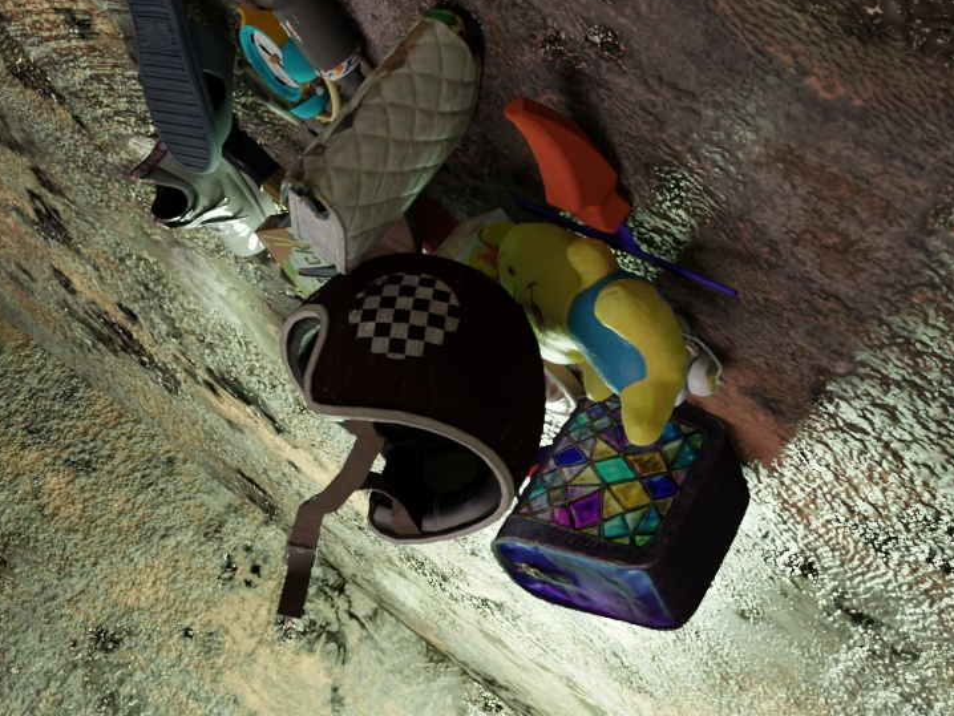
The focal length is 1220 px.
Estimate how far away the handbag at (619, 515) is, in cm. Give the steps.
Edges: (686, 403), (573, 610)
True span ~ 22.9 cm
Span in the image = sqrt((686 - 573)**2 + (610 - 403)**2) = 236 px
Distance = focal length * true span / span in the image = 1220 * 22.9 / 236 = 118.4 cm
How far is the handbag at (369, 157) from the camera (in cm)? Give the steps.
Edges: (465, 38), (294, 238)
True span ~ 20.5 cm
Span in the image = sqrt((465 - 294)**2 + (238 - 38)**2) = 263 px
Distance = focal length * true span / span in the image = 1220 * 20.5 / 263 = 95.1 cm
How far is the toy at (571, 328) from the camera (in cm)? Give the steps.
Edges: (492, 223), (678, 403)
True span ~ 21.6 cm
Span in the image = sqrt((678 - 492)**2 + (403 - 223)**2) = 259 px
Distance = focal length * true span / span in the image = 1220 * 21.6 / 259 = 101.7 cm
